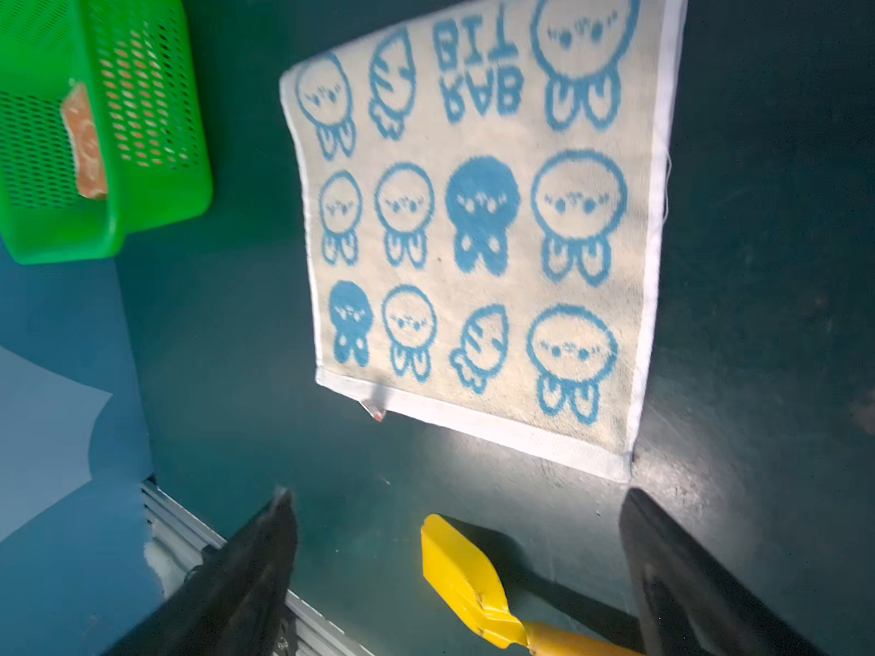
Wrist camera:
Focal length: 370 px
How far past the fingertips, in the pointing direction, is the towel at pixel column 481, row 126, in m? The towel at pixel column 481, row 126 is 0.179 m ahead.
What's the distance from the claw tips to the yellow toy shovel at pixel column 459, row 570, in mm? That's about 212 mm.
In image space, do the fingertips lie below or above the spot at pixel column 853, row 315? In the 2D image, the fingertips are below the spot at pixel column 853, row 315.
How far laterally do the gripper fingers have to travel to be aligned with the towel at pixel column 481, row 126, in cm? Should be 2.2 cm right.
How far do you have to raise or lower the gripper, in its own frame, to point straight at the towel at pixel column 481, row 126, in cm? It's 7.8 cm up.
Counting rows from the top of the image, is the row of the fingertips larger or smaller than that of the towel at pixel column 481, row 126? The row number is larger for the fingertips.
